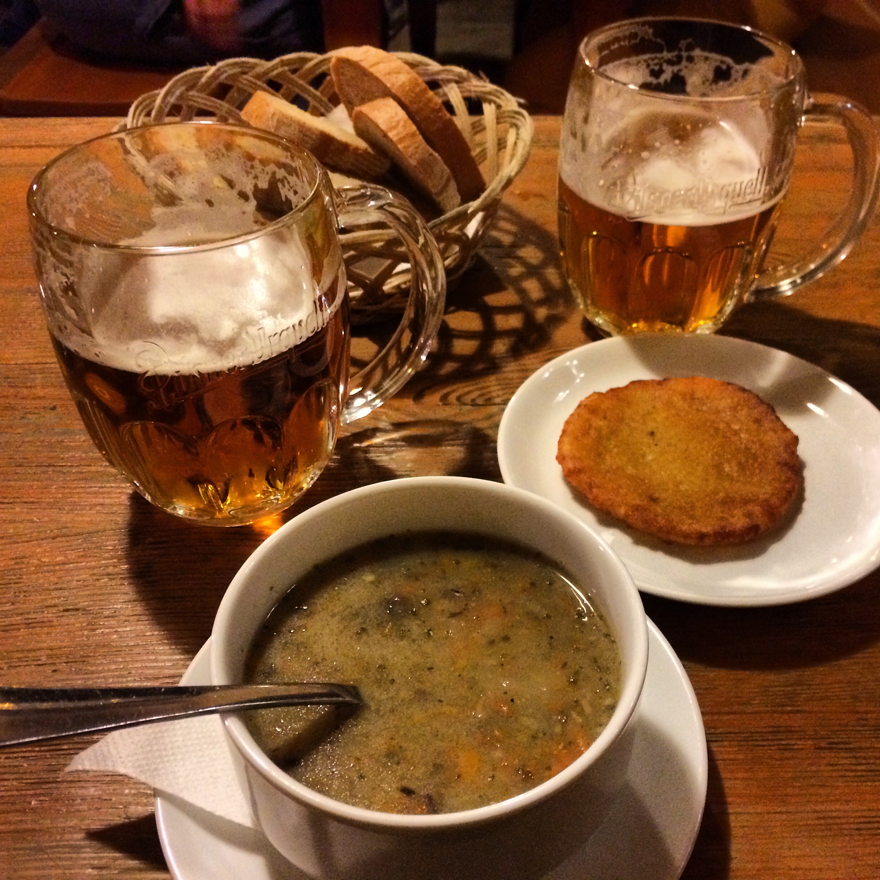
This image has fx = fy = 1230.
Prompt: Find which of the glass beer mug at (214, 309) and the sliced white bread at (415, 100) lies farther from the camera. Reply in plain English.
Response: Out of the glass beer mug at (214, 309) and the sliced white bread at (415, 100), the one further from the camera is the sliced white bread.

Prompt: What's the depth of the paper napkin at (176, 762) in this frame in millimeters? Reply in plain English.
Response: Looking through the camera, the paper napkin at (176, 762) is about 331 mm away.

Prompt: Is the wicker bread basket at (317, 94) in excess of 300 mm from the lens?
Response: yes

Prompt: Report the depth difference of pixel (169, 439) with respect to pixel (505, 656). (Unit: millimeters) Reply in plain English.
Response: Subtracting the depth of pixel (505, 656) from that of pixel (169, 439) gives 55 mm.

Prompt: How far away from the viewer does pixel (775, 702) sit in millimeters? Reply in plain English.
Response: Pixel (775, 702) is at a depth of 366 mm.

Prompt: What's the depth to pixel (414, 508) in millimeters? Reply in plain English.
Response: Pixel (414, 508) sits 347 mm from the camera.

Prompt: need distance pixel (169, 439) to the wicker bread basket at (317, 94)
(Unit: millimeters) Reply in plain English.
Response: The distance of pixel (169, 439) from the wicker bread basket at (317, 94) is about 258 mm.

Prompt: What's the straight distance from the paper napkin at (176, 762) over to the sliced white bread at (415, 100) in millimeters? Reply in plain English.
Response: In the real scene, the paper napkin at (176, 762) and the sliced white bread at (415, 100) are separated by 290 mm, point to point.

